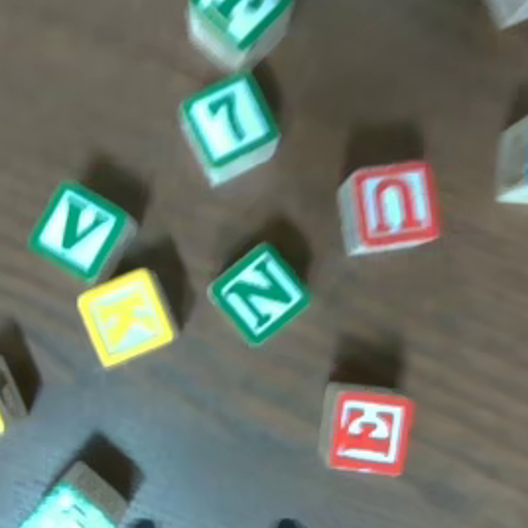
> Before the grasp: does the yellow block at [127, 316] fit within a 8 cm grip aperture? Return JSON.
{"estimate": true}
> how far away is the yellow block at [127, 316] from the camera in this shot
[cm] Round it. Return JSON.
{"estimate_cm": 25}
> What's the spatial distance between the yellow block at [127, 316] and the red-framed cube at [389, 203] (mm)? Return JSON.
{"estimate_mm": 109}
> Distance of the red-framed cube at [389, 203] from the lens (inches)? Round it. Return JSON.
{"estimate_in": 10}
